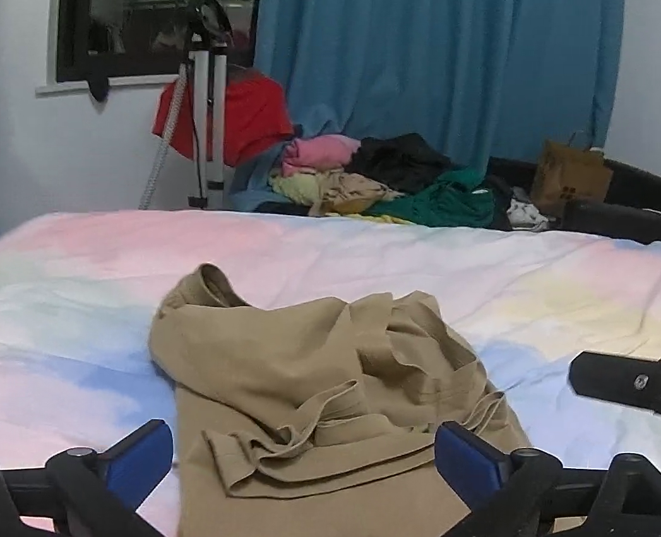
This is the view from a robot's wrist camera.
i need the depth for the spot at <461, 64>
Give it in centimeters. 161.5 centimeters
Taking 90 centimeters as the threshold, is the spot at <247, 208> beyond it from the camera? Yes
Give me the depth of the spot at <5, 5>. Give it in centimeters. 129.0 centimeters
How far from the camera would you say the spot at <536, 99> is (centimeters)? 171.7 centimeters
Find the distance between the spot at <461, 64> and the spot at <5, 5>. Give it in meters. 1.776 meters
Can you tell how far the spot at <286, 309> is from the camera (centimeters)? 36.1 centimeters
